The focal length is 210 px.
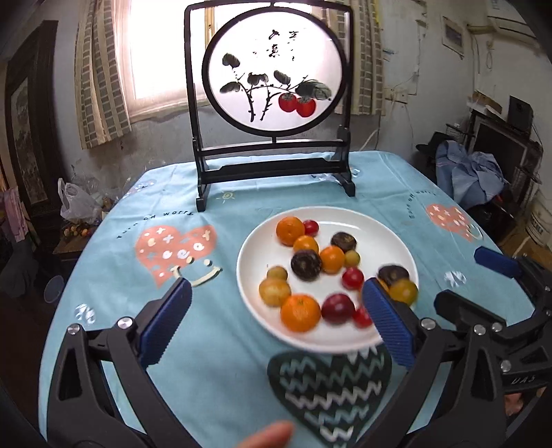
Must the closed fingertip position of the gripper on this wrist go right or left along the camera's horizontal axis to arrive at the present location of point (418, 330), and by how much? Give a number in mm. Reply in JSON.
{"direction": "right", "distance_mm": 56}

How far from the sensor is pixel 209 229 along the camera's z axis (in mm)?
372

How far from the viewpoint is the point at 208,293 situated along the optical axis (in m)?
0.269

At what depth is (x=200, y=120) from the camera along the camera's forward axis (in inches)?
36.96

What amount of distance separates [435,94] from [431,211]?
1.167 m

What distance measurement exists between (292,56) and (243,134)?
720mm

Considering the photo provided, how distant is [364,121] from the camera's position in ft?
3.302

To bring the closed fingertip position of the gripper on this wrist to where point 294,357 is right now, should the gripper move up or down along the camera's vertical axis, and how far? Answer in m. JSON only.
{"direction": "down", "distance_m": 0.123}

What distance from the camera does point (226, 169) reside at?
1.553 feet

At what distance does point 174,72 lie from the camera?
829mm

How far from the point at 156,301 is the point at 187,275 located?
0.752ft

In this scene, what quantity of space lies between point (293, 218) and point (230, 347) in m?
0.206

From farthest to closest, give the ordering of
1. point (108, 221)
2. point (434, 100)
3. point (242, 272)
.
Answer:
point (434, 100)
point (108, 221)
point (242, 272)

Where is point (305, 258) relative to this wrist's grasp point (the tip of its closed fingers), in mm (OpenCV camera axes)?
(38, 18, 143)

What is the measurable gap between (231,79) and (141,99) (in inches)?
35.33

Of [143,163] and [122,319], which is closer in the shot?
[122,319]

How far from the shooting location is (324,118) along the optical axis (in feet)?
1.339

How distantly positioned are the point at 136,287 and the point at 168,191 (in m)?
0.303

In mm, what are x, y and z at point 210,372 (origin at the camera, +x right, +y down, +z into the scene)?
(-73, 173, 184)

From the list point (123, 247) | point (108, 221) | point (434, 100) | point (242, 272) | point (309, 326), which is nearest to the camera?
point (309, 326)

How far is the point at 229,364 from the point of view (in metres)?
0.194

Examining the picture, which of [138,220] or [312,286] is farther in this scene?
[138,220]

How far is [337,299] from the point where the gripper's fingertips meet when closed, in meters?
0.125

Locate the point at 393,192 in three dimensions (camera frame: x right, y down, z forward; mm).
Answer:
(287, -63, 462)

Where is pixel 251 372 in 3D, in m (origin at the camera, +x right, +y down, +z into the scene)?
(-0.027, 0.169, 0.188)

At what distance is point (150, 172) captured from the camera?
1.955 feet
